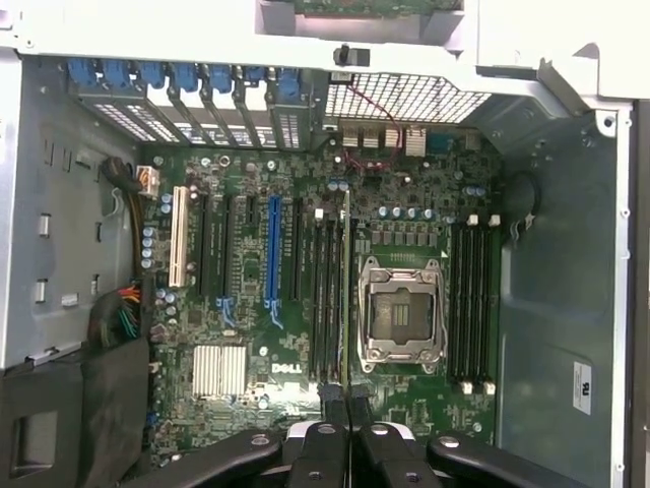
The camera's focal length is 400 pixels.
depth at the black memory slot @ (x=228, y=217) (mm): 353
